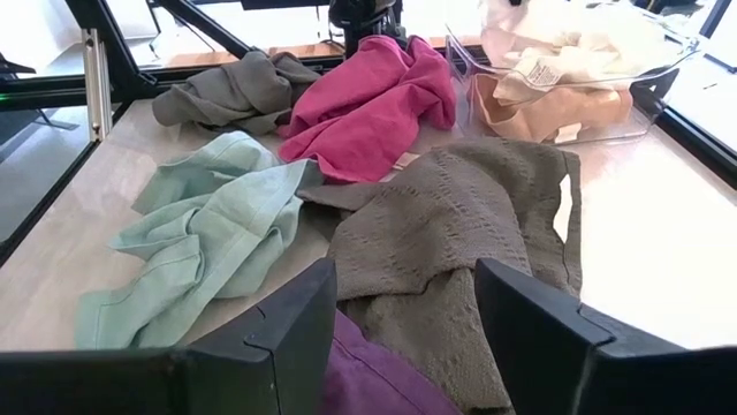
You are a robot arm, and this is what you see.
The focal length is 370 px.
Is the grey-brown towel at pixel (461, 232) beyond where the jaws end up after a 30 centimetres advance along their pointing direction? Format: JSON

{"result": false}

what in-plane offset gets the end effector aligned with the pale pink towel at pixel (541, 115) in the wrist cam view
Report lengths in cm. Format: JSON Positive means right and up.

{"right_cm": 18.9, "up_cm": 0.3}

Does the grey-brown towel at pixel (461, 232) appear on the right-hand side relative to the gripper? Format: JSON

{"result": true}

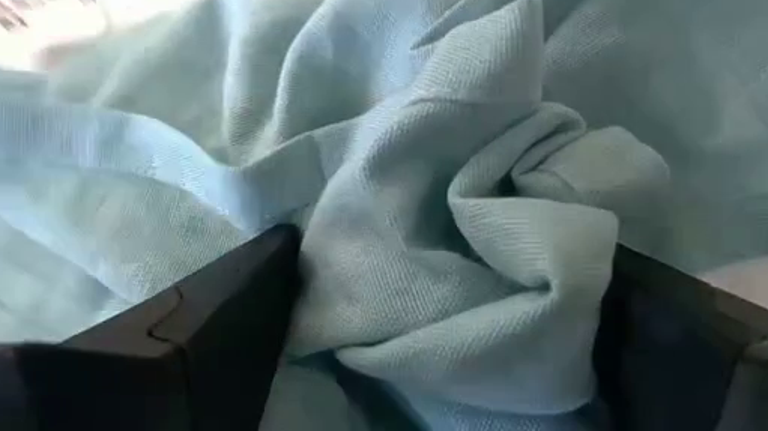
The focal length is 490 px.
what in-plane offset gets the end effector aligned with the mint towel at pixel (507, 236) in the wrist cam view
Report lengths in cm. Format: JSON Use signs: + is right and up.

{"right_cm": 1.0, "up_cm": 1.6}

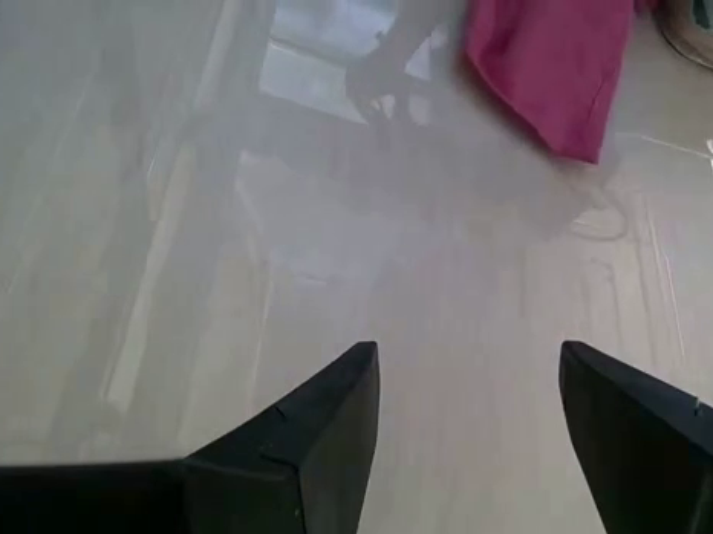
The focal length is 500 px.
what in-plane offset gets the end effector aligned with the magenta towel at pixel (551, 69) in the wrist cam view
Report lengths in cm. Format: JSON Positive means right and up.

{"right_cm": 6.5, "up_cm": 6.8}

